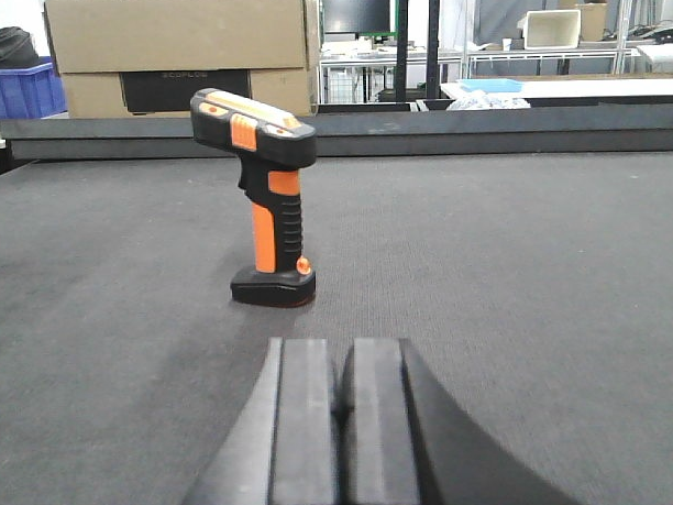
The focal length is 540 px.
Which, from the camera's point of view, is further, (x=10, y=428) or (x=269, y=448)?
(x=10, y=428)

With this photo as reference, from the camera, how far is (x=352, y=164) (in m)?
0.966

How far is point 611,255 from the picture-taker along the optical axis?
562 millimetres

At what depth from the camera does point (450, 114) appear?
0.989 metres

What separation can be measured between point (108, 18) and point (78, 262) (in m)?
0.591

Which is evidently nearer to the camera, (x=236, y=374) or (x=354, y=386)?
(x=354, y=386)

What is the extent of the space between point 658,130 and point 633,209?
1.225ft

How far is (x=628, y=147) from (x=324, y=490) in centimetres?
105.2

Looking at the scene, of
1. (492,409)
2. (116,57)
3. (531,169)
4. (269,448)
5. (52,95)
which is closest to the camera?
(269,448)

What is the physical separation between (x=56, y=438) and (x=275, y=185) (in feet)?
0.765

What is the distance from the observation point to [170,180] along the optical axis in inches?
35.76

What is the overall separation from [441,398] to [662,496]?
260 mm

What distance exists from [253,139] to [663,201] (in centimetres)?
56.0

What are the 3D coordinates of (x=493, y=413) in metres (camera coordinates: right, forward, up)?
(0.098, 0.349, -0.101)

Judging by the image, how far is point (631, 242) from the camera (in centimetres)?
58.9

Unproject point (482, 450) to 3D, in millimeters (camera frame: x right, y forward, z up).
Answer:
(21, 82, -29)

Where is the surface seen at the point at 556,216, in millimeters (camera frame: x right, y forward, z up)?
(272, 678, 45)

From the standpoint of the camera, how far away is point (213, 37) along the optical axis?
98.9 cm

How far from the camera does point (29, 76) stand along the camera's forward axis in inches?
65.93

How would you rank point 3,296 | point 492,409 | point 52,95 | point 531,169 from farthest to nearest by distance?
point 52,95 > point 531,169 > point 3,296 > point 492,409

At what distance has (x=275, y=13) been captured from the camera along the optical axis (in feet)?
3.189

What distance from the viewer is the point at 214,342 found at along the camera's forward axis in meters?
0.438

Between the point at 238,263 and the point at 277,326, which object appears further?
the point at 238,263
